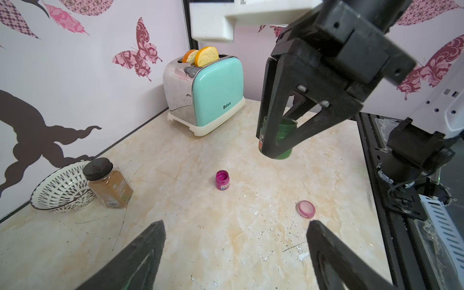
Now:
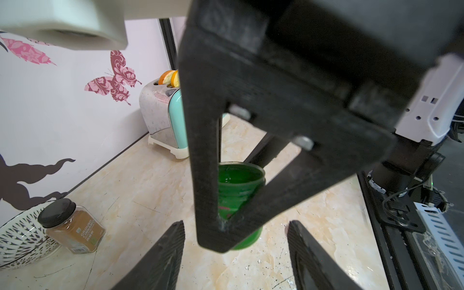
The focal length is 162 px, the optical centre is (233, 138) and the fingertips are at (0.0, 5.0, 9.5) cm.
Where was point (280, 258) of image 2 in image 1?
[290, 229]
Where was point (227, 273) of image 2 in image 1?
[243, 236]
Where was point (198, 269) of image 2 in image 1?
[217, 230]
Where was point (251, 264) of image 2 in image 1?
[264, 231]
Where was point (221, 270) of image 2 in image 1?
[238, 233]
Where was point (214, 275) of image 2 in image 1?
[232, 236]
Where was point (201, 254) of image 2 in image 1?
[220, 218]
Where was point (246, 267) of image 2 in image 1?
[260, 233]
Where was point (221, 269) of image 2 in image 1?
[237, 232]
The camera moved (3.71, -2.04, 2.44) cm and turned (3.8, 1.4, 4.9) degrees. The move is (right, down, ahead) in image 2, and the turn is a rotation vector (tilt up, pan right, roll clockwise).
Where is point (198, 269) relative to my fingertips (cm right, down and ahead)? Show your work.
Same point in image 1: (217, 230)
Lens distortion: small
Corrected for the turn = (217, 230) rotated by (-3.8, -1.4, -4.9) degrees = (221, 246)
Shift in x = 221 - 198 = 23 px
Pixels from centre = 221 - 233 = -12 px
Depth = (focal length * move right - pixels from centre * move ahead) / shift = (162 * 3.71 - (-12) * 2.44) / 23 = (601.02 - (-29.28)) / 23 = 630.3 / 23 = 27.4 cm
Right of the camera ≈ -6.1 cm
Down from the camera ≈ 20.7 cm
From the fingertips = (right, down, depth) - fingertips = (-6.1, 20.7, 27.4) - (0.0, 5.0, 9.5) = (-6.1, 15.7, 17.9) cm
Between the fingers? no
